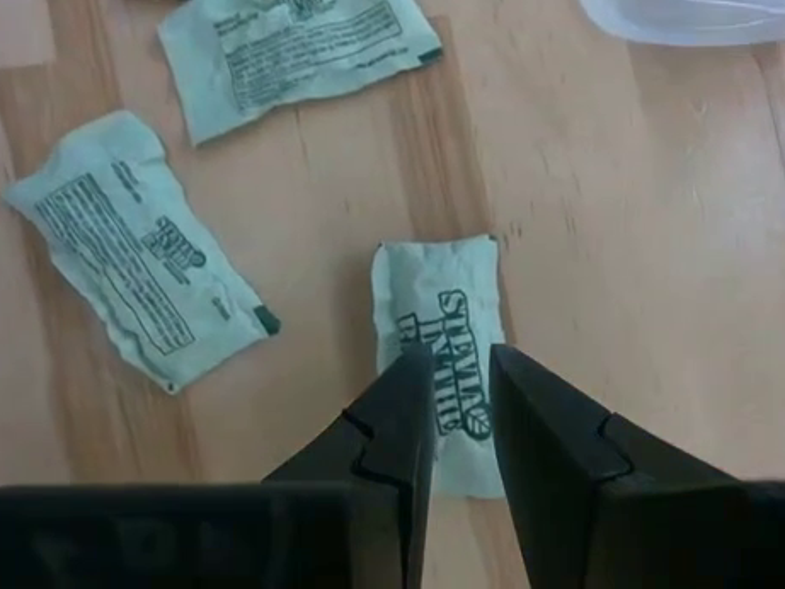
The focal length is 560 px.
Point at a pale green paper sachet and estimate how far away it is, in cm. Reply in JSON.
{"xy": [138, 256], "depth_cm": 11.4}
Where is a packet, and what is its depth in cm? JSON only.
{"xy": [433, 276], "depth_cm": 12.1}
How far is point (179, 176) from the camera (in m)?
0.12
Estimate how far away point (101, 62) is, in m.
0.12
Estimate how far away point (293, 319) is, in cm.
12.1
